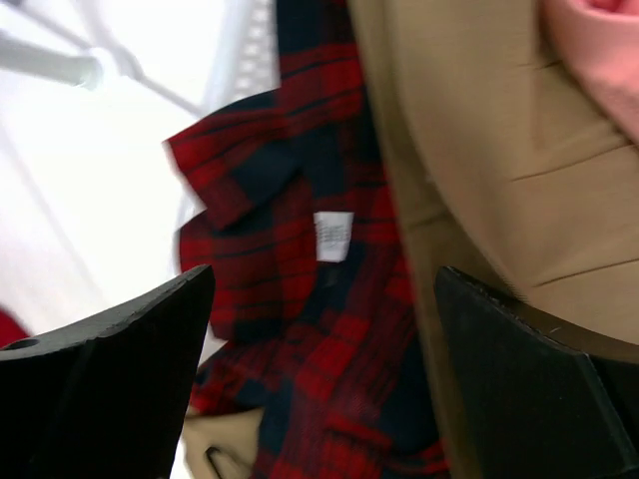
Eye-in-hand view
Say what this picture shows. A blurry close-up shows a red and dark blue plaid cloth with a small white patch on it, beside tan and pink fabric and a white surface, with two dark gripper fingers at the lower edges.
depth of the white label seen at column 331, row 236 relative to the spot at column 612, row 110, how much more
A rough figure will do. 97 millimetres
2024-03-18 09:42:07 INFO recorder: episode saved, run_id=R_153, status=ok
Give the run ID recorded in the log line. The run ID is R_153.
From this vantage point, how far off is the spot at column 290, row 162? A rough figure will do. 232 millimetres
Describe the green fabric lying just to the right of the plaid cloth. The fabric just to the right of the plaid cloth is tan, not green.
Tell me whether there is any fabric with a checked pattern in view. Yes, there is a piece of checked fabric near the middle of the photo.
